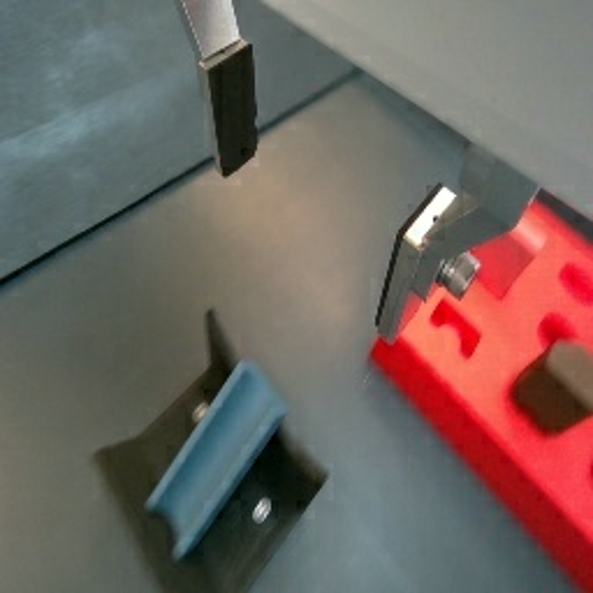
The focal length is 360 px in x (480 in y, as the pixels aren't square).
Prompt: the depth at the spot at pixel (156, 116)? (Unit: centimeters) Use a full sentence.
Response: From the lens, the spot at pixel (156, 116) is about 38.9 cm away.

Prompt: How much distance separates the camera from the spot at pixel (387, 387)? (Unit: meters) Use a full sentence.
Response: The spot at pixel (387, 387) lies at roughly 0.341 m from the camera.

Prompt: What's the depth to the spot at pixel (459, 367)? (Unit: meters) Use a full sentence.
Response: From where the picture was taken, the spot at pixel (459, 367) is about 0.302 m away.

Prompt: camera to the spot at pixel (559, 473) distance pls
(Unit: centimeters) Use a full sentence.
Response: The spot at pixel (559, 473) has a depth from the camera of 27.5 cm.

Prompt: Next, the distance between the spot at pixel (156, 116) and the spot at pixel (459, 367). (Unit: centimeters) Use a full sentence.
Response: The actual distance between the spot at pixel (156, 116) and the spot at pixel (459, 367) is close to 35.5 cm.

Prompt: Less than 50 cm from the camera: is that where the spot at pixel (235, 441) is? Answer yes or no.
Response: yes

